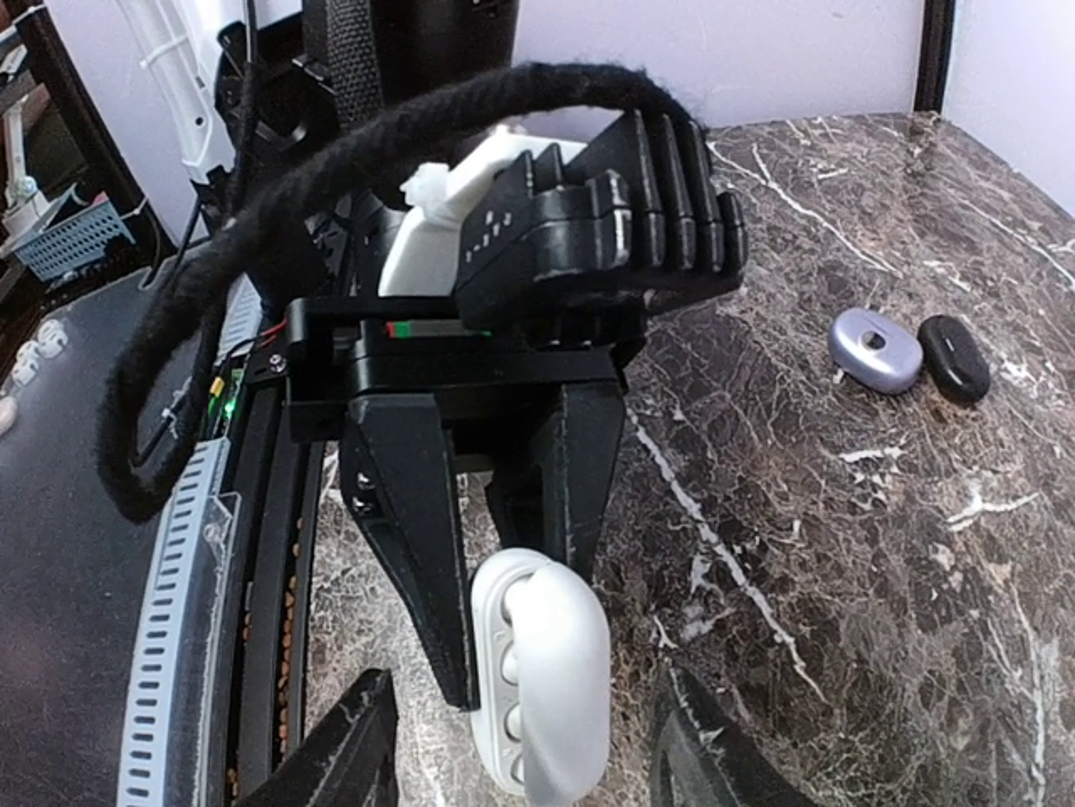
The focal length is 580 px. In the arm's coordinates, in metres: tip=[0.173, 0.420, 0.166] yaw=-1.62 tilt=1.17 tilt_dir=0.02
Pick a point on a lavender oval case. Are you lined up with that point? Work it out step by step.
Lavender oval case: pixel (874, 352)
Where the gripper would land if it went straight down: (542, 719)
Offset right in the picture ≈ 0.185 m
Offset up in the picture ≈ 0.192 m
Picture right, in the arm's axes = (cos(yaw), sin(yaw)) = (cos(-1.62), sin(-1.62)) = (-0.049, -0.999)
Picture up, in the arm's axes = (-sin(yaw), cos(yaw)) = (0.999, -0.049)
Move = offset right × picture right + offset up × picture up = 0.185 × (-0.049, -0.999) + 0.192 × (0.999, -0.049) = (0.183, -0.194) m
New position = tip + move = (0.173, 0.420) + (0.183, -0.194) = (0.356, 0.226) m
Length of the move = √(0.183² + (-0.194)²) = 0.267 m
Lined up (within 0.02 m)? 0.267 ≥ 0.02, so no
